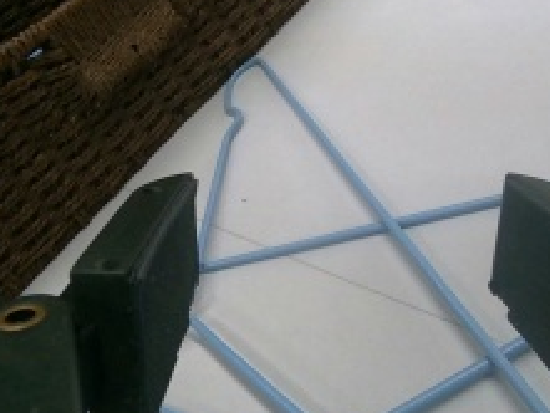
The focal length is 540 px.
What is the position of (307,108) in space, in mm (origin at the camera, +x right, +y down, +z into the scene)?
(21, -62, 336)

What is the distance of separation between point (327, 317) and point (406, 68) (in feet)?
0.548

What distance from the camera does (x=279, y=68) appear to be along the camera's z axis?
38.1 centimetres

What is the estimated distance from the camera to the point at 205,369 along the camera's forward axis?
24.1 cm

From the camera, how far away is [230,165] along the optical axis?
0.332 meters

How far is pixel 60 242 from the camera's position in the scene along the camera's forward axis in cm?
34.6

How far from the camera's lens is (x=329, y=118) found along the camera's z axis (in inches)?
12.62

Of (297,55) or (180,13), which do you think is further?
(297,55)

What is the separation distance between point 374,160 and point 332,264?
66 mm

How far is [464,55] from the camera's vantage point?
0.303m

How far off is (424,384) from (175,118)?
256 millimetres

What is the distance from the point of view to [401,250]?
236 mm

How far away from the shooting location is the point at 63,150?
33.4 cm

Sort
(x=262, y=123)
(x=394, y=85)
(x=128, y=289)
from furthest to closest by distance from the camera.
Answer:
1. (x=262, y=123)
2. (x=394, y=85)
3. (x=128, y=289)

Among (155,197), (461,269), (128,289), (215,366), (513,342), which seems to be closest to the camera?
(128,289)

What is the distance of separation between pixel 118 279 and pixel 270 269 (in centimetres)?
19.3

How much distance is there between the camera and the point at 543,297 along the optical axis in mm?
85

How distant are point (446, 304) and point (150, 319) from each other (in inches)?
6.29

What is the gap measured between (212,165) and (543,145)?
0.189 m

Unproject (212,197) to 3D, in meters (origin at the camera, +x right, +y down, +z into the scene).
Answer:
(-0.035, -0.005, 0.315)

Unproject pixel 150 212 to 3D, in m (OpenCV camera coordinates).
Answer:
(-0.020, 0.001, 0.088)

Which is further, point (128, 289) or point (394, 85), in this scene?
point (394, 85)

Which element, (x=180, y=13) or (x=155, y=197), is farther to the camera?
(x=180, y=13)
